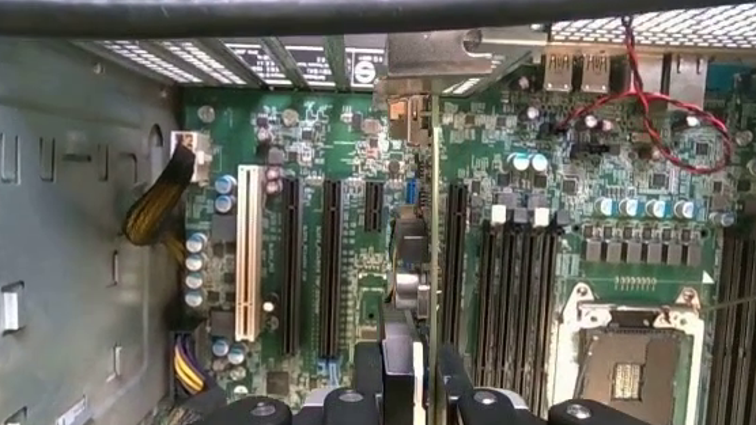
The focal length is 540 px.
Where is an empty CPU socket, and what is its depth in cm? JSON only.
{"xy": [627, 364], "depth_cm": 27.5}
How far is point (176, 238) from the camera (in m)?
0.26
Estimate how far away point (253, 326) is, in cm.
26.0
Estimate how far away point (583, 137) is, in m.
0.27
